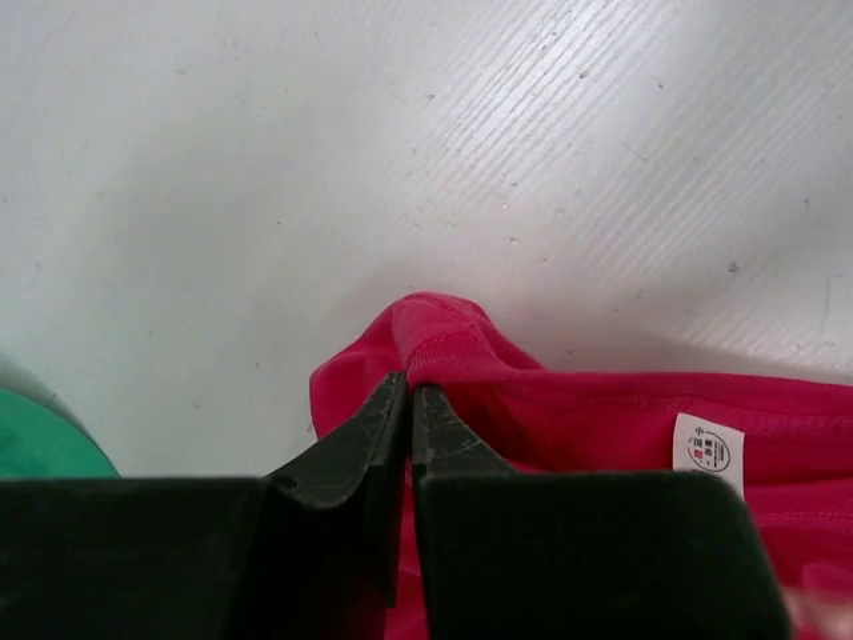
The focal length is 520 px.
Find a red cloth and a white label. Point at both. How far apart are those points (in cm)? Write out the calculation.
Red cloth: pixel (552, 420), depth ≈ 19.6 cm
White label: pixel (709, 447), depth ≈ 19.3 cm
Gap across the image ≈ 5.9 cm
Depth gap = 19.6 − 19.3 = 0.3 cm
Total distance = √(gap across the image² + depth gap²) = √(5.9² + 0.3²) = 5.9 cm
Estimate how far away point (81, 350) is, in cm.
25.1
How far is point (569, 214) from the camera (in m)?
0.200
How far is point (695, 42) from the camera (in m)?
0.182
